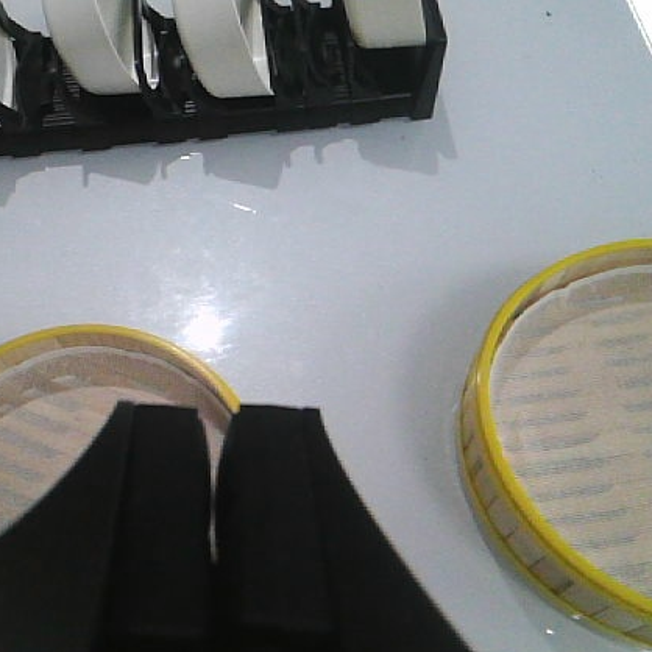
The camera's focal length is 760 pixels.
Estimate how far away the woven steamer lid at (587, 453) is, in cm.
41.6
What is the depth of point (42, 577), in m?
0.07
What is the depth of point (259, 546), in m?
0.08
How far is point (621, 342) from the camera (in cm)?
45.9
